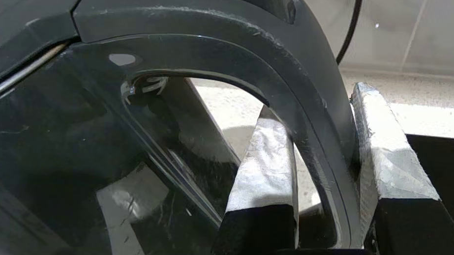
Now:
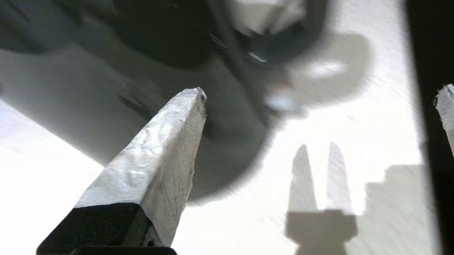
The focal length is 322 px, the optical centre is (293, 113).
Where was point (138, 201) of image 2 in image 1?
on the gripper
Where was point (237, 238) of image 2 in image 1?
out of view
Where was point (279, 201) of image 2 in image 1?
out of view
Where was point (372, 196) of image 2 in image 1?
out of view
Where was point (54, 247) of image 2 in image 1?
on the gripper
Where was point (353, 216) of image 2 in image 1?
out of view
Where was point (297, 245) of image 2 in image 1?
out of view
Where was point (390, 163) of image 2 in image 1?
out of view
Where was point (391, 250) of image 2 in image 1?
out of view
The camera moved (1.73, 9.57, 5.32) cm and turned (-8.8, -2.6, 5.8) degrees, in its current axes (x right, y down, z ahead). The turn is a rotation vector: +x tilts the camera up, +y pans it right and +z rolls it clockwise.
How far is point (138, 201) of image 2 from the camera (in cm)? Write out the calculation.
In image 1: it moves with the camera, so can't triangulate
Depth by eye ≈ 7.3 cm
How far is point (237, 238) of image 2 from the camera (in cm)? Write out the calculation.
In image 1: out of view, so can't triangulate
Depth by eye ≈ 23.4 cm
